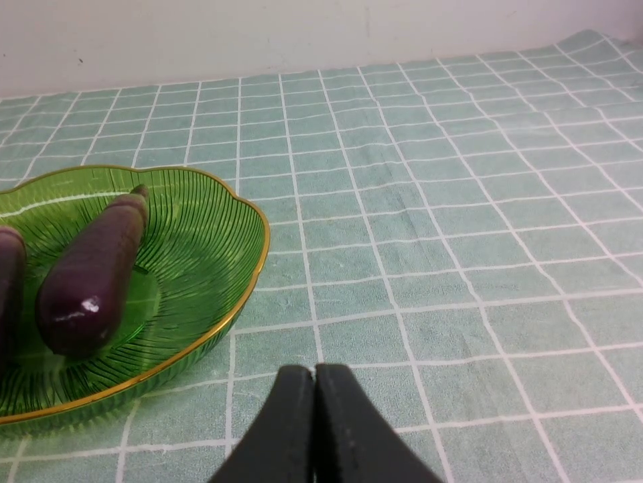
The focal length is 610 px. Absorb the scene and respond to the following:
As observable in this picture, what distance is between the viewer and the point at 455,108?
623 millimetres

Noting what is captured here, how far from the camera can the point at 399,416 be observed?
0.967ft

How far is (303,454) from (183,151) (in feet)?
1.713

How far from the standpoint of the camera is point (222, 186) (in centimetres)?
42.3

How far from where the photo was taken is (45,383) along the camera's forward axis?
1.055 feet

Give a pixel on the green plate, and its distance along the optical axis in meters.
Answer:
[214,235], 0.416 meters

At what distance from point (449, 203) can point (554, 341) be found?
158 mm

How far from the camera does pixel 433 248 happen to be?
1.364ft

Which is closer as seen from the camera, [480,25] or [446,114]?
[446,114]

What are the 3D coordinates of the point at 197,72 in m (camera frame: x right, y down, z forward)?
(-0.154, -0.210, 0.755)

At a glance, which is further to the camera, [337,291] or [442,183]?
[442,183]

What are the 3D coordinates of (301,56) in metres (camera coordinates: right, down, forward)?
(-0.025, -0.229, 0.755)

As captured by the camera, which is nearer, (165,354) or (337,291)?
(165,354)

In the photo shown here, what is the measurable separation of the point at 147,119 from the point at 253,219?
323 mm

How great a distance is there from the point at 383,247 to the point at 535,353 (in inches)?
5.05

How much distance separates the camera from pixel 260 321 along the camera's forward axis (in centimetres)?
35.8

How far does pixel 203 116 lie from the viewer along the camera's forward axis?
0.652m

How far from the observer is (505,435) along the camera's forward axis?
0.934ft
